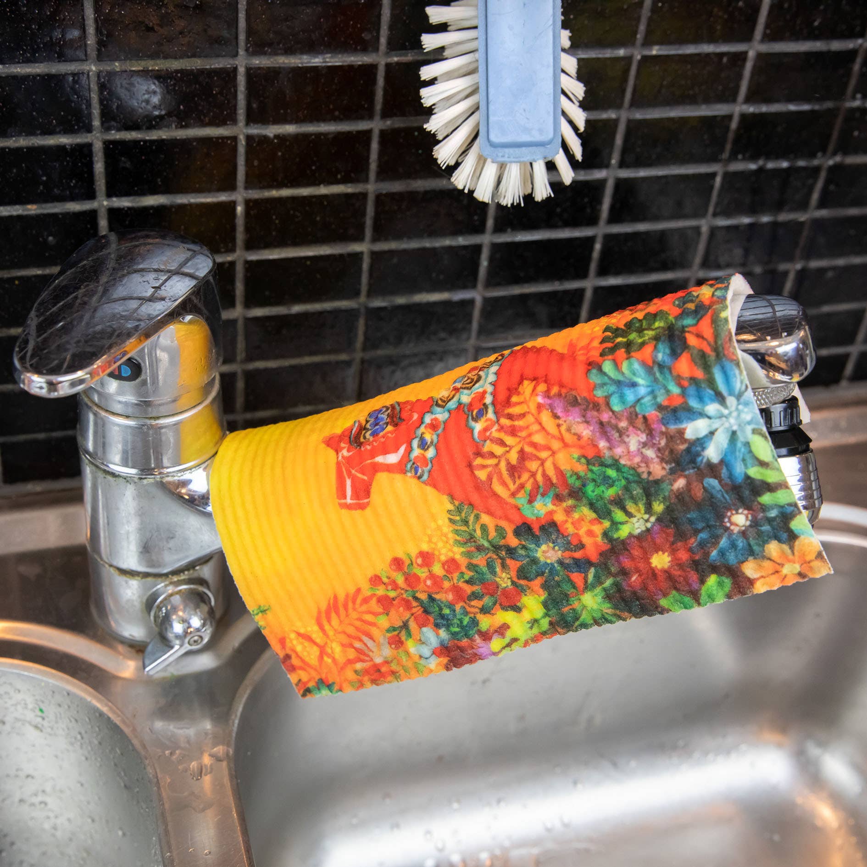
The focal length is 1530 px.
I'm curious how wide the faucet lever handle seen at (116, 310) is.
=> Approx. 5.5 cm
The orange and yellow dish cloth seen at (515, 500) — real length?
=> Approx. 20.0 cm
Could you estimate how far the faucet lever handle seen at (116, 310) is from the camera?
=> Approx. 51.2 cm
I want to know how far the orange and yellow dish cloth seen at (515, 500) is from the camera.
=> Approx. 55.1 cm
